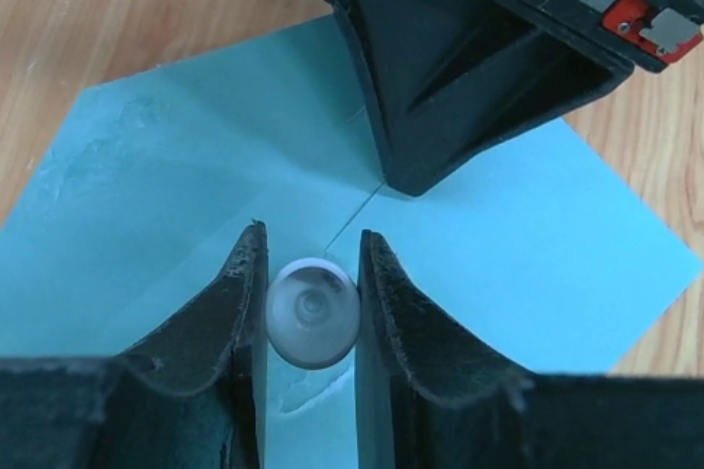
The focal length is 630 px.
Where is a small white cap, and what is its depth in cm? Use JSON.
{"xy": [311, 294], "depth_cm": 11.7}
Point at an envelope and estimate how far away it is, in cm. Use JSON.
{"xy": [217, 143], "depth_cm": 19.9}
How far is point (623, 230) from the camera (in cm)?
19.9
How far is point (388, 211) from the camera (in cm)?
19.6
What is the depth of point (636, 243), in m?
0.20
